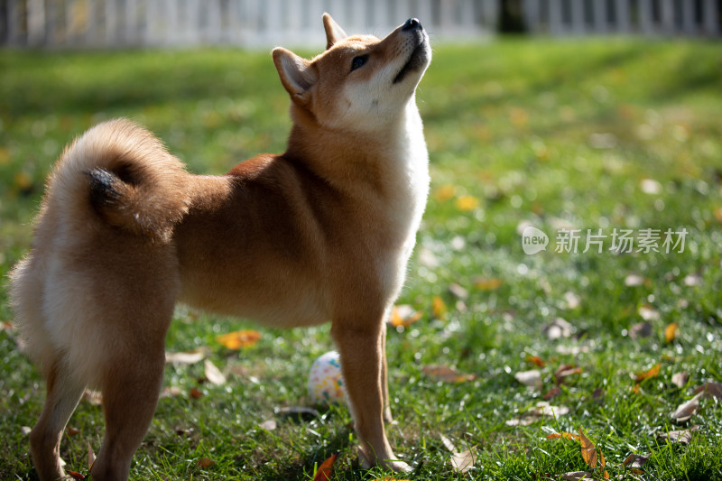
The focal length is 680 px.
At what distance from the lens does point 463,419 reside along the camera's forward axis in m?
3.29

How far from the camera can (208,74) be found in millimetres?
10711

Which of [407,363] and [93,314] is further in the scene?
[407,363]

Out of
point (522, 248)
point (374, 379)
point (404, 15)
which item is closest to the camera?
point (374, 379)

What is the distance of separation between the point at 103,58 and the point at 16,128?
3.72 m

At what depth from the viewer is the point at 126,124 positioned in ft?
9.25

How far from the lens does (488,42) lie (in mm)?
12906

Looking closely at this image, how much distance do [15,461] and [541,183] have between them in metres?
5.01

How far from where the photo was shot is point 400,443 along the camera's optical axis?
10.4ft

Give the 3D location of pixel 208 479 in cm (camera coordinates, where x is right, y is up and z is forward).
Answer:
(-66, -103, 291)

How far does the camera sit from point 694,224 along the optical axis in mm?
5320

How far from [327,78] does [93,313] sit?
149cm

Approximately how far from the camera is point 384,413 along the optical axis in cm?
330

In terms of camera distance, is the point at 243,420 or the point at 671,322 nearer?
the point at 243,420

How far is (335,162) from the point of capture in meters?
3.13

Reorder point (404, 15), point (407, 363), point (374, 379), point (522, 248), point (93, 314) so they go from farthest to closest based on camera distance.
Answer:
point (404, 15), point (522, 248), point (407, 363), point (374, 379), point (93, 314)

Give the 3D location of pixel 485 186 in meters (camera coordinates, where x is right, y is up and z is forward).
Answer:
(1.22, 0.53, 6.61)

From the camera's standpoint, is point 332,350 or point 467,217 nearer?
point 332,350

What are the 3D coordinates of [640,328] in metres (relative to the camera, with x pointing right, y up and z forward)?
(1.68, -0.53, 4.07)

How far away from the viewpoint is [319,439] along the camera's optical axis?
3160 millimetres

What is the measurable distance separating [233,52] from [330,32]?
8.89 metres

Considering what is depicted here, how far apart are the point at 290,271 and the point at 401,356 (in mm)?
1267

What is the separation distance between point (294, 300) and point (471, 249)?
2732 mm
